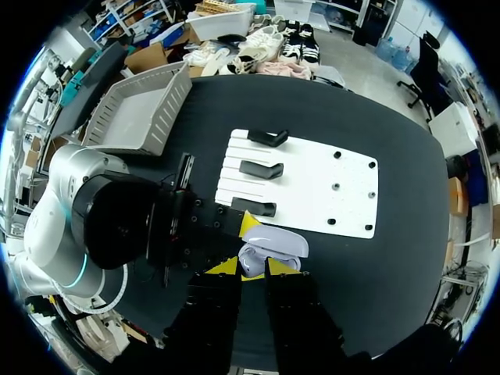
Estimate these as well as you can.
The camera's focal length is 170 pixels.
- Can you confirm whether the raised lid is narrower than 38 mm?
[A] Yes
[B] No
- [A]
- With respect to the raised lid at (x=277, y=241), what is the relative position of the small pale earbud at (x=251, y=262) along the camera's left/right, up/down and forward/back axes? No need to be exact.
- Left by 17 mm, down by 15 mm, forward by 1 mm.
